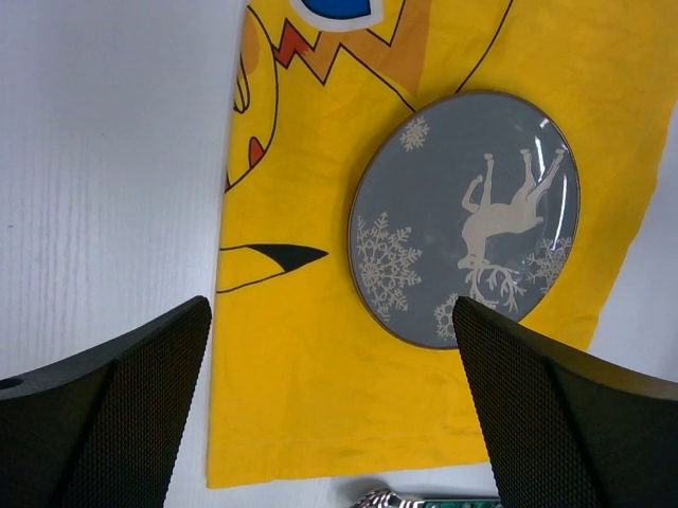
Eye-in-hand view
If the robot picked up the plate at (464, 211), would it need to carry it left or right to reach the yellow cloth at (321, 396)?
=> left
The plate at (464, 211) stays where it is. Does the yellow cloth at (321, 396) need to move up or down in the image to get there?
=> up
